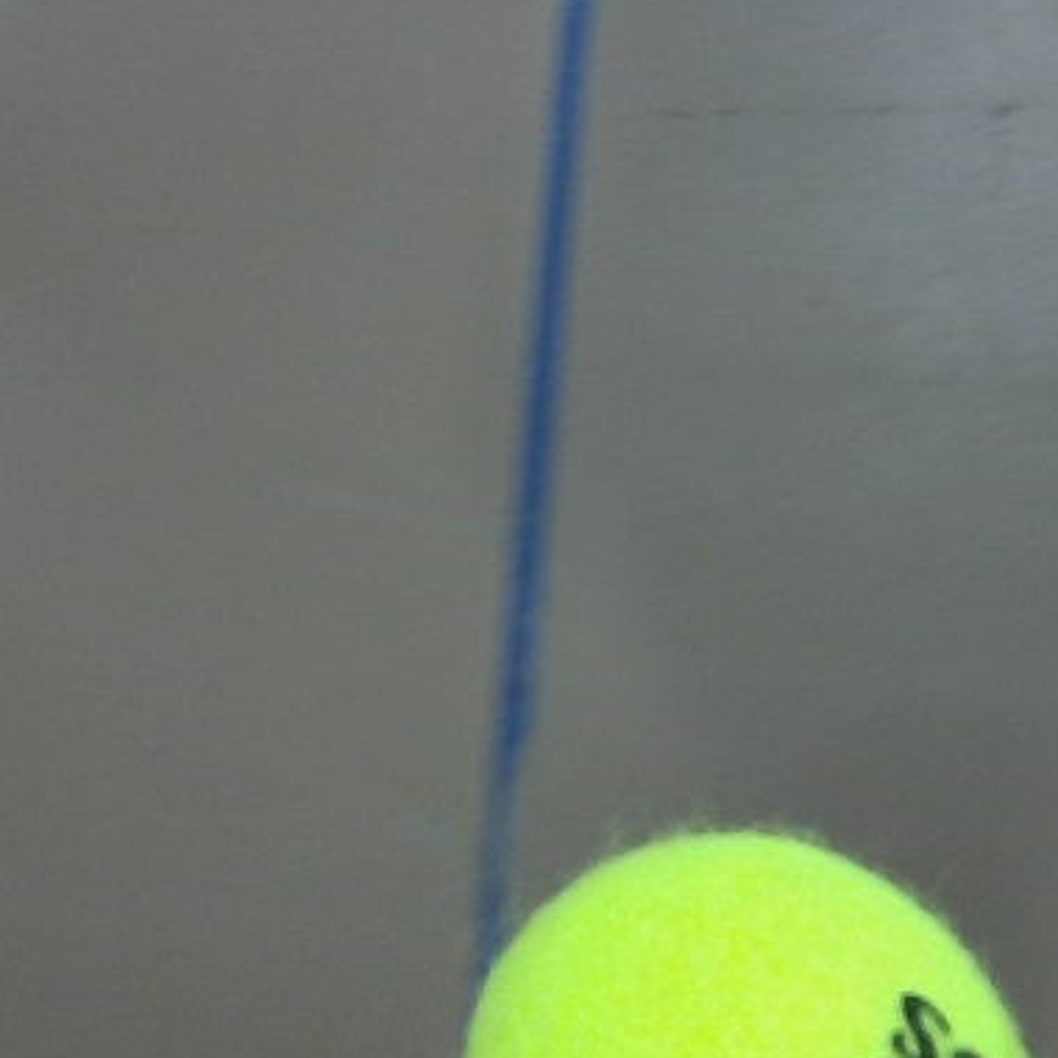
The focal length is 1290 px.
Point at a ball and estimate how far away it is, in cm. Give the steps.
Position in the image: (714, 973)
Endpoints: (491, 975), (987, 975)
Size in pixels = 987 - 491 = 496 px
Real size: about 5.5 cm
Depth = focal length * real size / size in pixels = 1290 * 5.5 / 496 = 14.3 cm
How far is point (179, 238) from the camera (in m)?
0.378
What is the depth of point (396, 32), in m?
0.381
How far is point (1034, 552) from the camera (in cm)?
31.5
